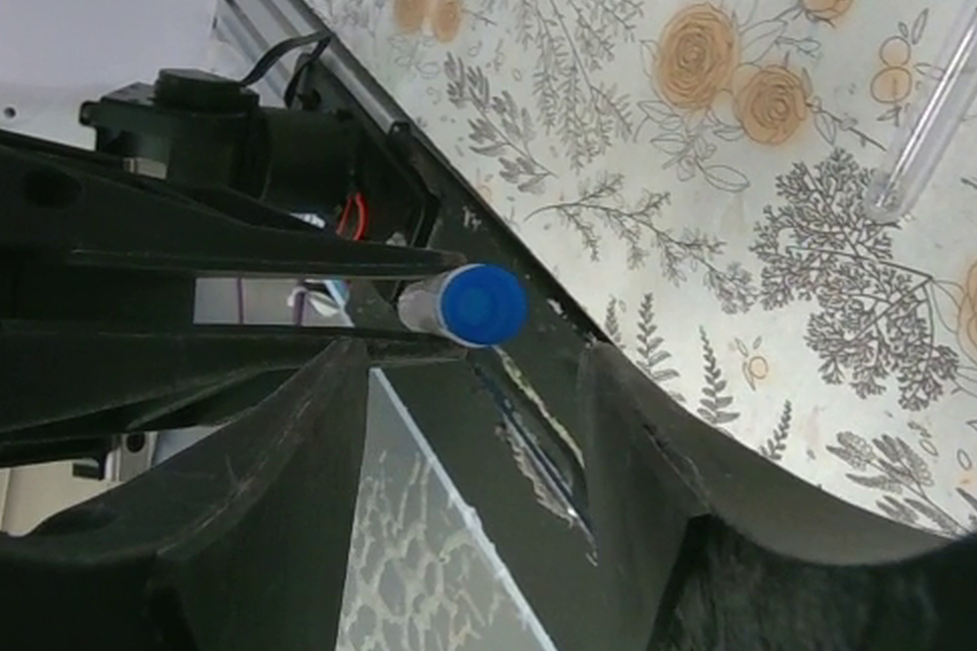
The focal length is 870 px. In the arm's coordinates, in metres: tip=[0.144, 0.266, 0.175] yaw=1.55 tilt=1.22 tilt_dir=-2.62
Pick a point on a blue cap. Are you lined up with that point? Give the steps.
Blue cap: pixel (484, 301)
Where the gripper would land if it went straight down: (965, 332)
Error right in the image ~ 0.009 m, after correcting for the viewing angle (in raw pixels, the point is left of the landing spot)
Error up in the image ~ 0.009 m
Image right, in the arm's axes = (cos(yaw), sin(yaw)) = (cos(1.55), sin(1.55)) = (0.021, 1.000)
Image up, in the arm's axes = (-sin(yaw), cos(yaw)) = (-1.000, 0.021)
Move = error right * image right + error up * image up = 0.009 * (0.021, 1.000) + 0.009 * (-1.000, 0.021) = (-0.009, 0.009) m
New position = tip + move = (0.144, 0.266) + (-0.009, 0.009) = (0.135, 0.275) m
Length of the move = sqrt((-0.009)**2 + 0.009**2) = 0.013 m
Lined up (within 0.02 m)? 0.013 < 0.02, so yes
